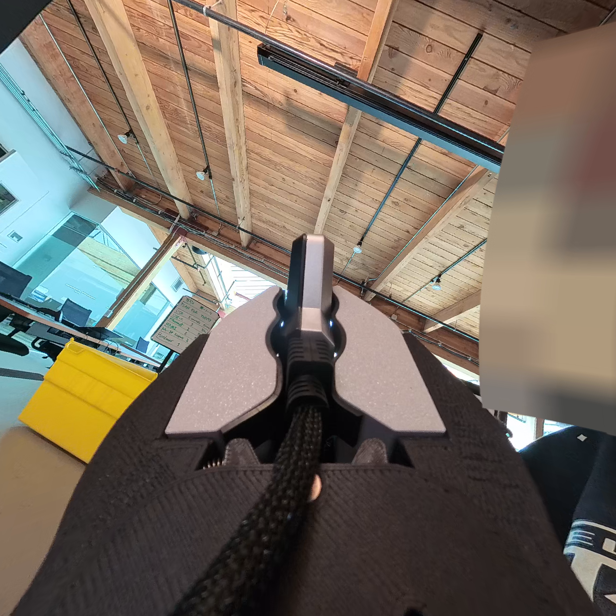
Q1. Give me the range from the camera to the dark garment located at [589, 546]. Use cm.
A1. 18 centimeters

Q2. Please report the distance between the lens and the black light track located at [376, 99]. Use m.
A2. 1.91 meters

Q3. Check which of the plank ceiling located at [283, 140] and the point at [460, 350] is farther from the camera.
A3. The point at [460, 350]

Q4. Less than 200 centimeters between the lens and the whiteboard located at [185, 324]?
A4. Yes

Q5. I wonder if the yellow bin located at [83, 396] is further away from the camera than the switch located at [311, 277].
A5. Yes

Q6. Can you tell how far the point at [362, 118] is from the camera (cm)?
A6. 241 centimeters

